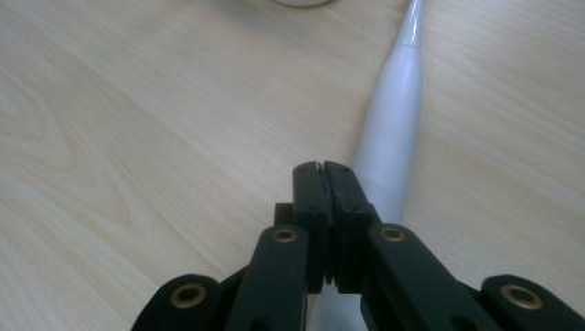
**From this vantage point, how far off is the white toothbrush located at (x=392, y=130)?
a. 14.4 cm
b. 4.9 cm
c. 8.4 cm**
a. 14.4 cm

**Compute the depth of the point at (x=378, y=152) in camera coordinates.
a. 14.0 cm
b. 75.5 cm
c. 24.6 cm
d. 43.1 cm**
a. 14.0 cm

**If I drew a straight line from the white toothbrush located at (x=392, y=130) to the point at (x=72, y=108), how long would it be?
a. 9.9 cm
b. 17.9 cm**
b. 17.9 cm

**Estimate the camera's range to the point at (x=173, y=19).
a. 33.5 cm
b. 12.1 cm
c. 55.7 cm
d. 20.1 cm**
d. 20.1 cm

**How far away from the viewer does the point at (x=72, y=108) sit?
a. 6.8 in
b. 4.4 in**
a. 6.8 in

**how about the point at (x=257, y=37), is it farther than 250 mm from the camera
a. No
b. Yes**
a. No

